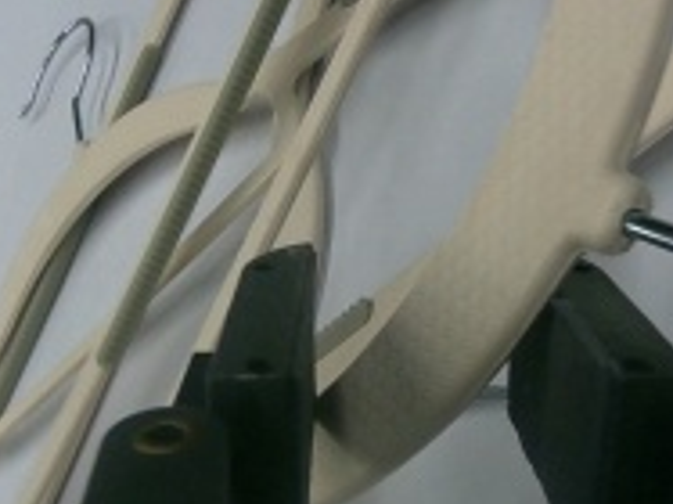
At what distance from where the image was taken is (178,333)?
21.4 cm

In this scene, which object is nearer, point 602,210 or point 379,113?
point 602,210

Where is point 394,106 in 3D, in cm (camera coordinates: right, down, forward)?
(1.4, -3.5, 18.9)

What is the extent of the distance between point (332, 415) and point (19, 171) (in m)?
0.26

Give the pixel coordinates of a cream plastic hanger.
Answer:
(592, 84)

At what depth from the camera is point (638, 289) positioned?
134mm

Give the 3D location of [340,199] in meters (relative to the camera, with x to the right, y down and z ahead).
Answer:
(0.001, -0.013, 0.190)

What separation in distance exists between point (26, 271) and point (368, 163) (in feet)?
0.45

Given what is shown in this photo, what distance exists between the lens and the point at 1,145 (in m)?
0.33

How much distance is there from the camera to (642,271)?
13.5cm

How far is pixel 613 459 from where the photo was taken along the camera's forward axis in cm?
7.2

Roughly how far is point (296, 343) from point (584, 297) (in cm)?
3.3

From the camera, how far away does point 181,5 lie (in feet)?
0.90

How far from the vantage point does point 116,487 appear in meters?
0.06

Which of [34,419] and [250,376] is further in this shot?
[34,419]

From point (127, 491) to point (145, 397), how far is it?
0.510 ft

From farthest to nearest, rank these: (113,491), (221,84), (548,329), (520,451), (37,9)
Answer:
(37,9), (221,84), (520,451), (548,329), (113,491)

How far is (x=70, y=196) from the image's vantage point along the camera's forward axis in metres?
0.26
